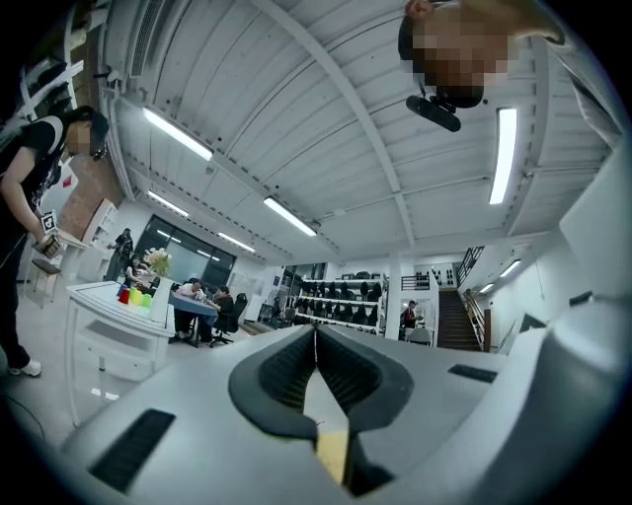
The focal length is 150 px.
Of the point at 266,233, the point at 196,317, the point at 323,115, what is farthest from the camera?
the point at 266,233

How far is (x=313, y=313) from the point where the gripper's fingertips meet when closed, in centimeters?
344.2

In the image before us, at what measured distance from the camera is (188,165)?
2111 mm

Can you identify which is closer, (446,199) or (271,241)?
(446,199)

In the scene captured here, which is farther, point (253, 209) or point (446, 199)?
point (253, 209)

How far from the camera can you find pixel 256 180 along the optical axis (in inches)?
92.34

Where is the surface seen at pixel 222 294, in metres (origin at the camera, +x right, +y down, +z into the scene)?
(-1.816, 0.825, 2.629)

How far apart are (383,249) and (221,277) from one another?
5.452 m

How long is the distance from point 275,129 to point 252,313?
574.3 centimetres

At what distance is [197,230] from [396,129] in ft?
19.408

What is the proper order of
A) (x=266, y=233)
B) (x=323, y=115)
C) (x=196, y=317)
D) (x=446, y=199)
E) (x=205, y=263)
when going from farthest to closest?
(x=205, y=263), (x=266, y=233), (x=196, y=317), (x=446, y=199), (x=323, y=115)

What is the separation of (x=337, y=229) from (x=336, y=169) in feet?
5.118

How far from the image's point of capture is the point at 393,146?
1437 millimetres

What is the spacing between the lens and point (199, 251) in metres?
4.680

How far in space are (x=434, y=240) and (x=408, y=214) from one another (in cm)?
105.0

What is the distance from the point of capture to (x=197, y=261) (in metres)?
4.562

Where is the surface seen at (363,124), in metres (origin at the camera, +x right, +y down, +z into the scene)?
(0.478, -1.250, 1.154)

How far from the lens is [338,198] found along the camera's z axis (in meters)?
2.469

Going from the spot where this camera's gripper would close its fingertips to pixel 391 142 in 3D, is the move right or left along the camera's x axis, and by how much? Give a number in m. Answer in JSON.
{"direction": "right", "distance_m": 0.889}

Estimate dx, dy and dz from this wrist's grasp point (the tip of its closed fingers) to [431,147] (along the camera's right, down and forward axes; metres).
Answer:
(1.363, -1.300, 1.170)

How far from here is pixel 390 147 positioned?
57.49 inches

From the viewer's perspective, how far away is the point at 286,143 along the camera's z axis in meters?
1.688

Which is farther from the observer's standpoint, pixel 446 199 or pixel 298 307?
pixel 298 307

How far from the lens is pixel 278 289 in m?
5.782

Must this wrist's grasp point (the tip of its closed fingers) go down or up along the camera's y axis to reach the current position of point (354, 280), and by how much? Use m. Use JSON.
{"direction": "down", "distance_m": 0.516}

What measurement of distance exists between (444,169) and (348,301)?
107.74 inches

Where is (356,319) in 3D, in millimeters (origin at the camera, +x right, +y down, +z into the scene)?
(801, 1264, 2648)
